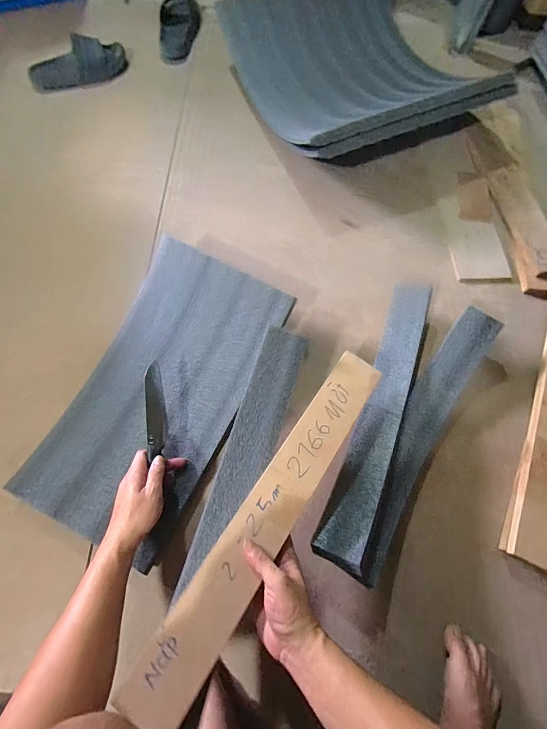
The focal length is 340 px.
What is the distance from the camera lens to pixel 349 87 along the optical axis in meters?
0.922

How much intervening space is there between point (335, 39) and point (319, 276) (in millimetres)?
753

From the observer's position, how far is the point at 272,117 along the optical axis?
90.3 cm

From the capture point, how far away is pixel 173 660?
1.208 feet

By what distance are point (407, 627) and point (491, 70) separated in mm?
1481

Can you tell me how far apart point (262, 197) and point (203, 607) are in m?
0.815

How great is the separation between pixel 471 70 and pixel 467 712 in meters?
1.538

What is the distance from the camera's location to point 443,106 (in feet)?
2.296

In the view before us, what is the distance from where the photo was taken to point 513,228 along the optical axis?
0.778 meters

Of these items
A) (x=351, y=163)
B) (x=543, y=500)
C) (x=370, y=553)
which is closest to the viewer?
(x=370, y=553)

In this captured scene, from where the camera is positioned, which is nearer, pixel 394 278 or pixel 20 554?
pixel 20 554

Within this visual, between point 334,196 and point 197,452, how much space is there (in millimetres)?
675

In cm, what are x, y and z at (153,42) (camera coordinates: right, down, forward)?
(-36.3, -97.2, 101.9)

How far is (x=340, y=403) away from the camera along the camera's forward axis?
527 millimetres

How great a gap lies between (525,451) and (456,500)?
154 millimetres

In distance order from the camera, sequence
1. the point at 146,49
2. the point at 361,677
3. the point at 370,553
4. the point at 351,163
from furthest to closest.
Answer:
1. the point at 146,49
2. the point at 351,163
3. the point at 370,553
4. the point at 361,677

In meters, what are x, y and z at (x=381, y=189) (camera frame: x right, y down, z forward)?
(0.267, -0.430, 0.830)

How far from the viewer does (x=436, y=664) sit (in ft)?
1.688

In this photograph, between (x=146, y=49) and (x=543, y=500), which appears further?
(x=146, y=49)

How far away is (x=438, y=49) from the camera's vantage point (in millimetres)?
1054

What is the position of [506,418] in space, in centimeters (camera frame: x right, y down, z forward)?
(44.5, 10.3, 64.4)

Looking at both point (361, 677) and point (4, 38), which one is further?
point (4, 38)

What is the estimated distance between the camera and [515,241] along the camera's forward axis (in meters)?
0.769
